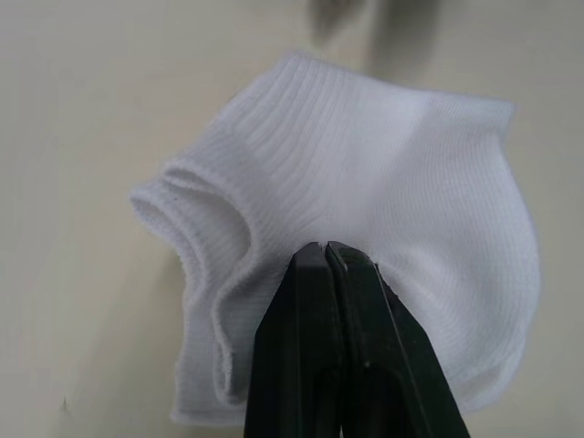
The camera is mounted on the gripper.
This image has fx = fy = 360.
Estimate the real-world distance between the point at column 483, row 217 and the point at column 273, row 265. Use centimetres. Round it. About 6cm apart.
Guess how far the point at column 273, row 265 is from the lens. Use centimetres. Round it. Maybe 8cm.
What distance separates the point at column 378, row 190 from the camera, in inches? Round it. The point at column 378, row 190 sits about 4in away.
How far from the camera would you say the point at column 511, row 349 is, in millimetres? About 83mm from the camera.
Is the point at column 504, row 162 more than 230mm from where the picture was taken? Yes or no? No
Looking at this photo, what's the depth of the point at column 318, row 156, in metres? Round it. The point at column 318, row 156 sits about 0.09m away.
